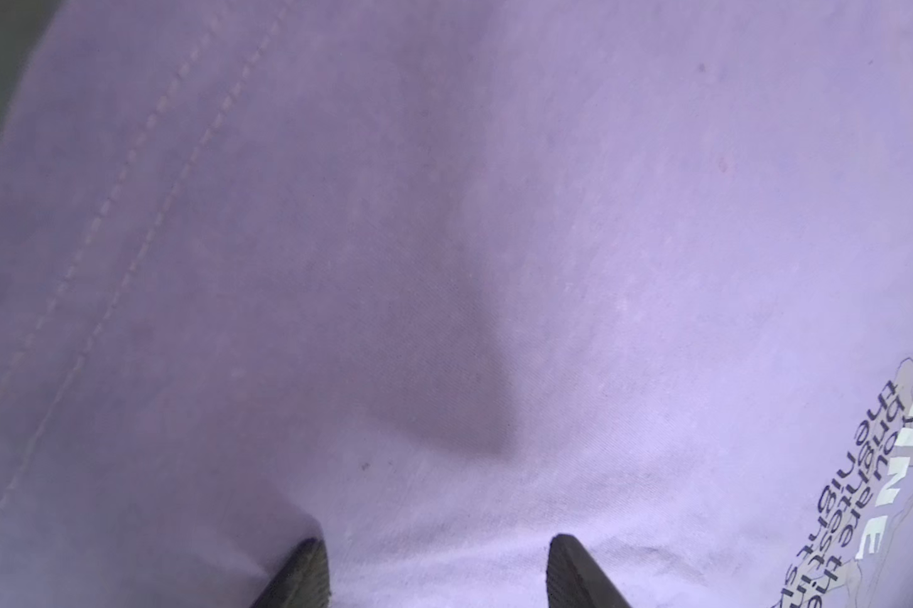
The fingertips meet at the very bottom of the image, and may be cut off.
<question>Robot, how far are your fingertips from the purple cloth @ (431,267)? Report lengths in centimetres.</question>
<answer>6 centimetres</answer>
